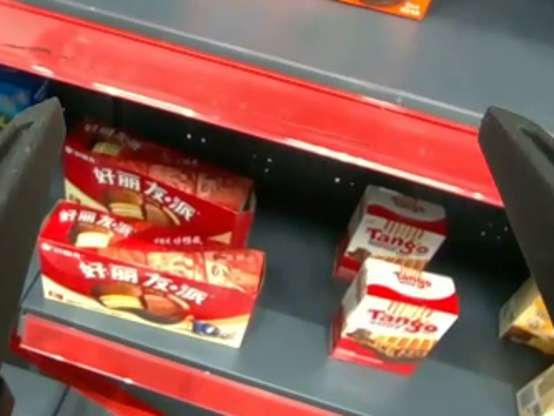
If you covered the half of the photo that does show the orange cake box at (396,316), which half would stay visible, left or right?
left

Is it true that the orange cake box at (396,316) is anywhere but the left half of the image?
yes

